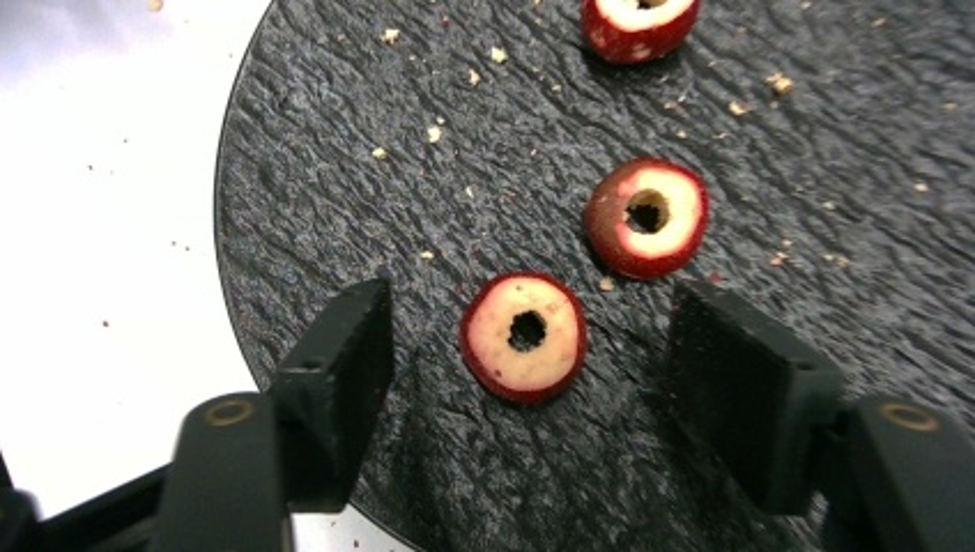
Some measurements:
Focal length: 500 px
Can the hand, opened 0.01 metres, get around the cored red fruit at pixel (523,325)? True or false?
false
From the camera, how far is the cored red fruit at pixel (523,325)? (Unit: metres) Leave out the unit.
0.122
